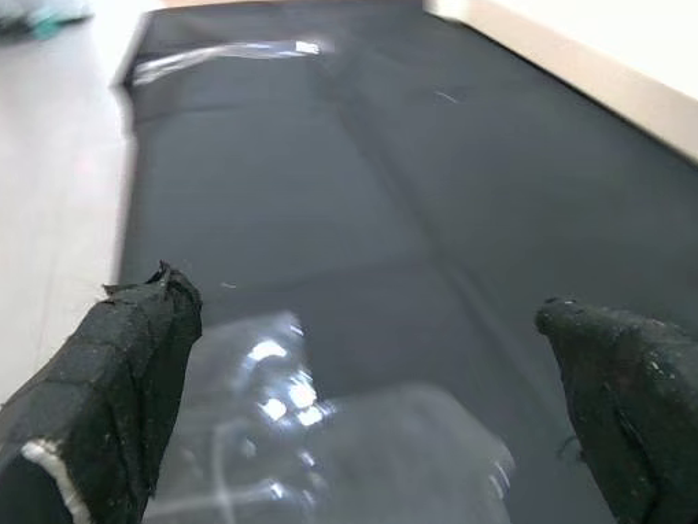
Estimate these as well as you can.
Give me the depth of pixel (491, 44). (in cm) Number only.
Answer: 55.8
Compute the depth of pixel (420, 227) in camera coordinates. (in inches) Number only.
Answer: 12.1
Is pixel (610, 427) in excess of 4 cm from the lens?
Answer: yes
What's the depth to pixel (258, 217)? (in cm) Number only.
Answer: 31.9
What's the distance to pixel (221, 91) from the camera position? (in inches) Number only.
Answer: 18.5
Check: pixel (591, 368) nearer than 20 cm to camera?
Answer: yes
